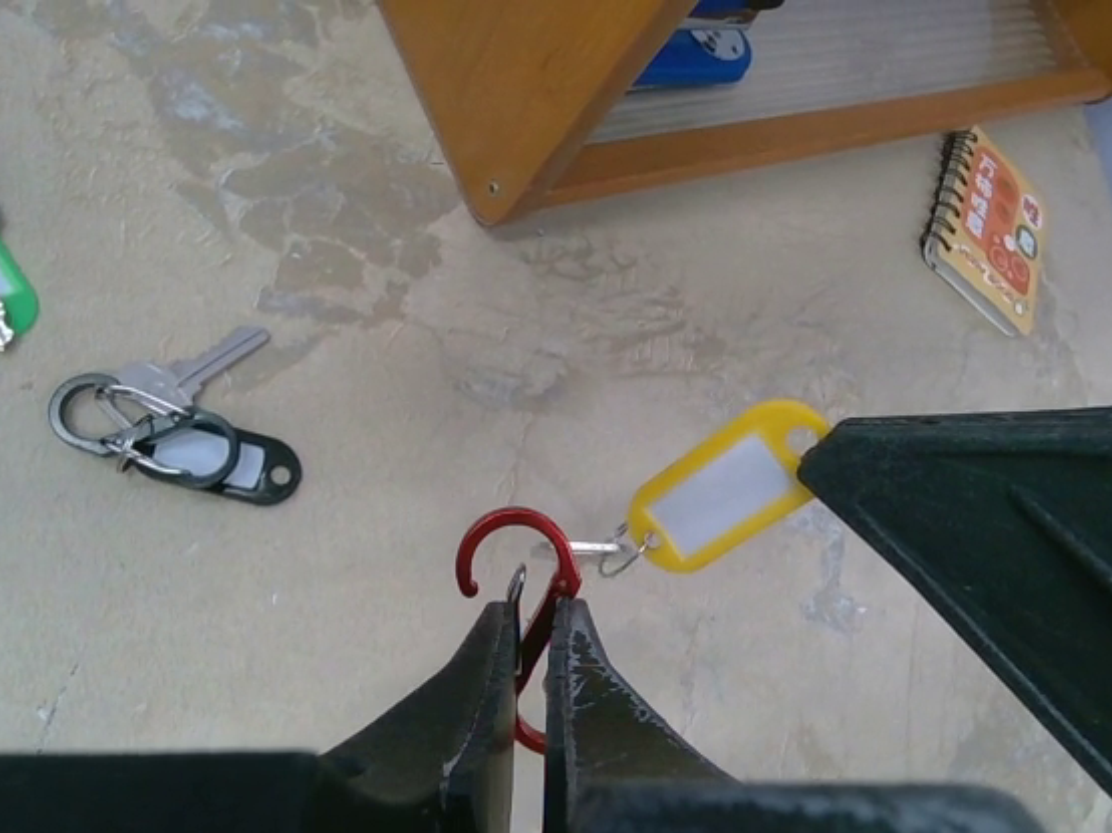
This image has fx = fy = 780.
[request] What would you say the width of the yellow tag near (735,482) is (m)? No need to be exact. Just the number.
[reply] 0.02
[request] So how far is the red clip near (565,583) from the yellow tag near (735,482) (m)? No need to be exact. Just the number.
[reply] 0.04
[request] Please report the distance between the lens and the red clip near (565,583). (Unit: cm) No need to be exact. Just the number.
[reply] 15
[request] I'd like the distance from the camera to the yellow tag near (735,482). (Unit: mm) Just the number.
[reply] 157
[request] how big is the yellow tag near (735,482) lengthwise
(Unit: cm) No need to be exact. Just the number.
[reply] 5
